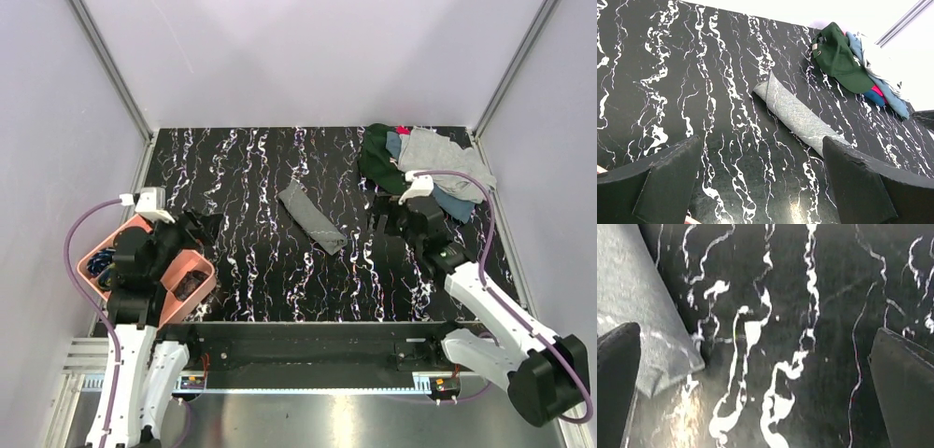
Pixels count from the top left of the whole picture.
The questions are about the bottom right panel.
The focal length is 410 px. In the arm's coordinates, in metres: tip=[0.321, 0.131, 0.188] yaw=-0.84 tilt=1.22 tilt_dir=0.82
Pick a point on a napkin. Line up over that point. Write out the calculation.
Napkin: at (610, 254)
Going straight down, the gripper lands at: (807, 384)
Error right in the picture: about -0.145 m
Error up in the picture: about 0.100 m
Picture right, in the arm's axes = (cos(yaw), sin(yaw)) = (cos(-0.84), sin(-0.84)) = (0.667, -0.745)
Picture up, in the arm's axes = (-sin(yaw), cos(yaw)) = (0.745, 0.667)
Move = error right * picture right + error up * picture up = -0.145 * (0.667, -0.745) + 0.100 * (0.745, 0.667) = (-0.022, 0.175) m
Goal = tip + move = (0.321, 0.131) + (-0.022, 0.175) = (0.299, 0.306) m
Length of the move = sqrt((-0.022)^2 + 0.175^2) = 0.176 m
Lined up already (within 0.02 m)? 0.176 >= 0.02, so no
